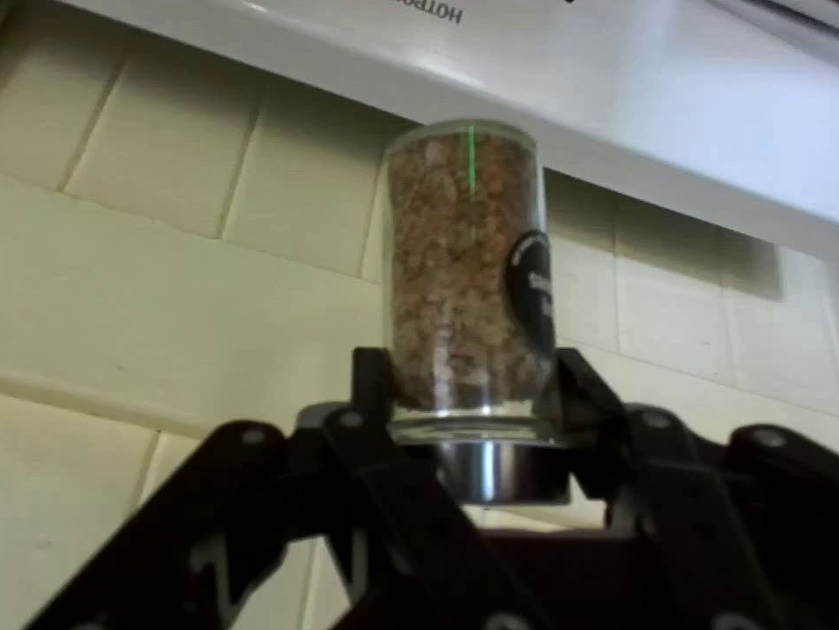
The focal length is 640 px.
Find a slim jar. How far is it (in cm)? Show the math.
Location: (466, 246)
Opposite edges: (384, 283), (550, 280)
Span in the image = sqrt((550 - 384)^2 + (283 - 280)^2) = 166 px
Actual span ≈ 4.0 cm
Distance = focal length * actual span / span in the image = 640 * 4.0 / 166 = 15.4 cm
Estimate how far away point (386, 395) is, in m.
0.148
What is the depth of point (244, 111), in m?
0.390
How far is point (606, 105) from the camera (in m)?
0.329
